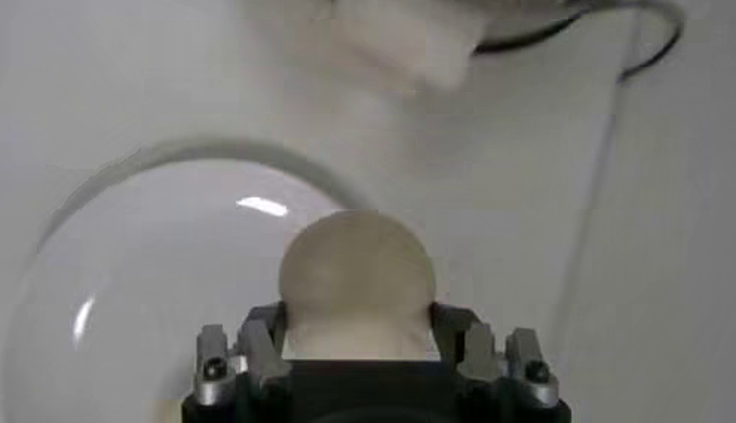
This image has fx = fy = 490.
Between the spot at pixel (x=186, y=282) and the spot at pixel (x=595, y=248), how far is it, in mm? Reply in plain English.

Around 412 mm, point to point.

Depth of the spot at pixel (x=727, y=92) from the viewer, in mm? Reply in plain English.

Looks like 448 mm.

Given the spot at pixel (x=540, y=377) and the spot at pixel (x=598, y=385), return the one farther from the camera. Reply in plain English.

The farther one is the spot at pixel (x=598, y=385).

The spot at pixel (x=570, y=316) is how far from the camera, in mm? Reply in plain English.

Approximately 523 mm.

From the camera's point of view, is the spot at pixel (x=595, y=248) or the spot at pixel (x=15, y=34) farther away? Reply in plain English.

The spot at pixel (x=595, y=248) is more distant.

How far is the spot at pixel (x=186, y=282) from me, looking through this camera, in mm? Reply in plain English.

About 398 mm from the camera.

